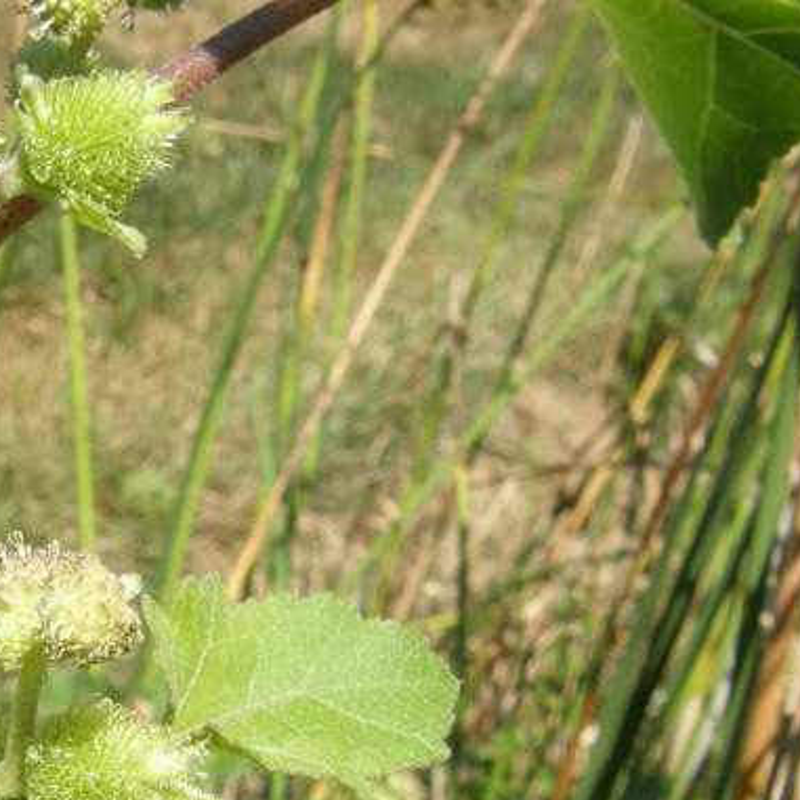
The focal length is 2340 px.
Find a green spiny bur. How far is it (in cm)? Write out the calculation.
Pixel: (112, 786)
Edges: (28, 788), (202, 782)
Size in pixels = sqrt((202 - 28)**2 + (788 - 782)**2) = 174 px
Actual size ~ 1.5 cm
Depth = focal length * actual size / size in pixels = 2340 * 1.5 / 174 = 20.2 cm
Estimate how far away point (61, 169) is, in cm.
20.5
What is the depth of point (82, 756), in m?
0.199
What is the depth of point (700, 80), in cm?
22.7
